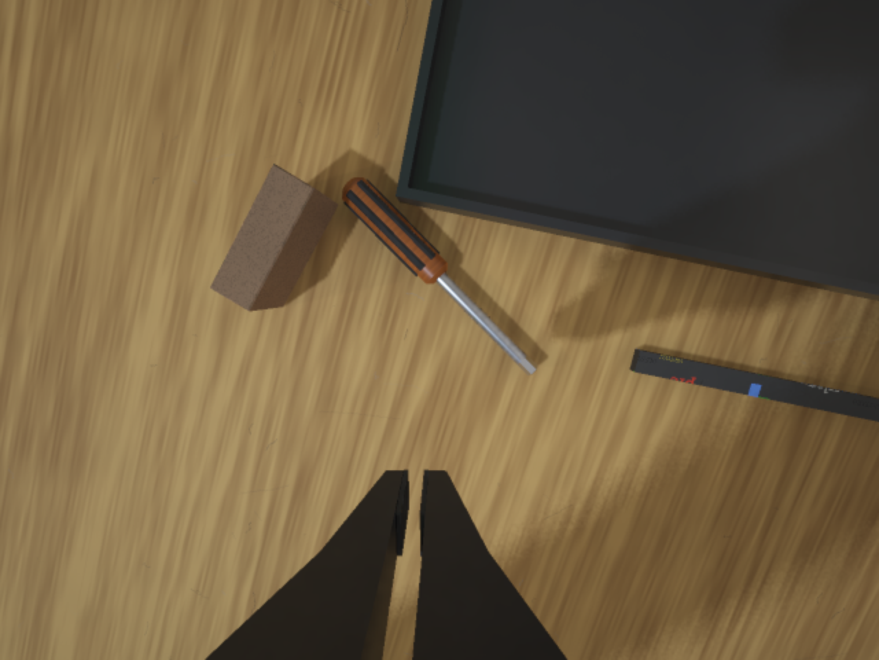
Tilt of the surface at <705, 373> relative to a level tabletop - 1°
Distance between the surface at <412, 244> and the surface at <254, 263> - 82 millimeters
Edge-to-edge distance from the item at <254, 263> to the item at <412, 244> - 5 millimeters
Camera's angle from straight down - 7°
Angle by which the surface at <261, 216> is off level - 0°
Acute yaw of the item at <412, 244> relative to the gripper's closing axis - 45°
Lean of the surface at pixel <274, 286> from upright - 0°
